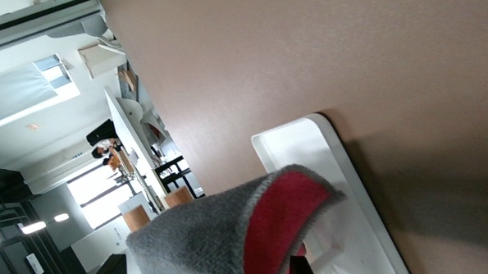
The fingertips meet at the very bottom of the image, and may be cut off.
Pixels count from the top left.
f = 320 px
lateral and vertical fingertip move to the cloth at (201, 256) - 0.2cm left and 1.4cm up
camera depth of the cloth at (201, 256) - 14.2cm
